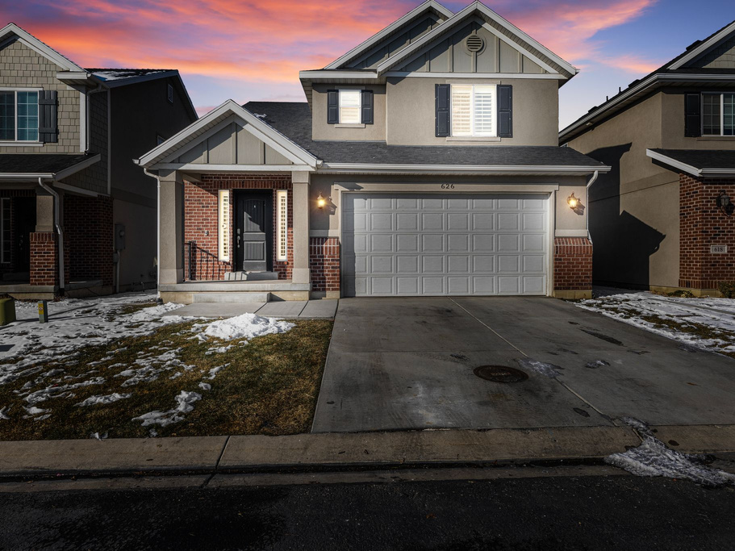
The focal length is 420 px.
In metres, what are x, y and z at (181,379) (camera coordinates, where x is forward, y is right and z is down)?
(4.74, -2.06, 1.16)

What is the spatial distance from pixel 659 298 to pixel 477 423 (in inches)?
398

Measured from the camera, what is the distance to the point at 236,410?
3.93 meters

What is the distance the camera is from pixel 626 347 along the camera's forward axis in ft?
20.0

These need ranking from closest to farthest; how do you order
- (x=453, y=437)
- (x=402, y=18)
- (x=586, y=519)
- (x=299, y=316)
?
(x=586, y=519)
(x=453, y=437)
(x=299, y=316)
(x=402, y=18)

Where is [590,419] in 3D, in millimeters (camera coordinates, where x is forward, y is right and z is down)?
(3653, 1948, 1259)

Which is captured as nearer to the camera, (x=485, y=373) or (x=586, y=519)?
(x=586, y=519)

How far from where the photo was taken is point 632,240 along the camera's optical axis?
13749 millimetres

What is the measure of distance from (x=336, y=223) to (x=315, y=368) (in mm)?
6290

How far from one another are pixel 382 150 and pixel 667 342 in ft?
26.1

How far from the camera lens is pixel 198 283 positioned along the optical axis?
1073cm

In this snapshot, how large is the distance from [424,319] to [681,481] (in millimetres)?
5493

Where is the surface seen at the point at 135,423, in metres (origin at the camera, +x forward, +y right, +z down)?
(3.63, -1.98, 1.26)

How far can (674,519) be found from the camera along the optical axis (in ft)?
7.96

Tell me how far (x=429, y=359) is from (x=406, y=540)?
3.29 meters

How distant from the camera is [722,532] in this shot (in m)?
2.32

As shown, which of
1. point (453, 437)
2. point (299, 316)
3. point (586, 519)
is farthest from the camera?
point (299, 316)

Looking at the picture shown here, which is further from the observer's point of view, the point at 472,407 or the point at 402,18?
the point at 402,18

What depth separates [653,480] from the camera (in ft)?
9.30

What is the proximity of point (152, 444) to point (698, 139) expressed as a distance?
51.2 ft

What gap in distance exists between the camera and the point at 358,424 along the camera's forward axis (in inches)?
143

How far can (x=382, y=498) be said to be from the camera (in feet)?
8.77

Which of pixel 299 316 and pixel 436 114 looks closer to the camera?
pixel 299 316
